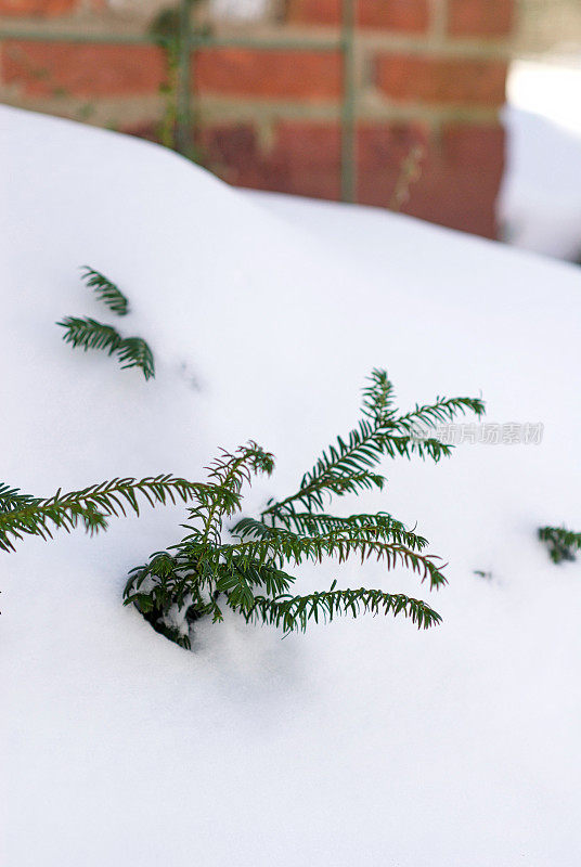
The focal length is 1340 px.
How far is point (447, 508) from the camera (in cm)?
102.7
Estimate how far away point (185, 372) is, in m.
1.020
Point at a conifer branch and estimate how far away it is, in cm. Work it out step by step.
Location: (297, 533)
Opposite edges: (144, 615), (482, 410)
Size in the image = √((482 − 144)² + (615 − 410)²) = 395 px
Physical size ≈ 27.0 cm
Distance = focal length × physical size ÷ size in the image = 1340 × 27.0 ÷ 395 = 91.6 cm
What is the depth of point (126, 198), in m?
1.126
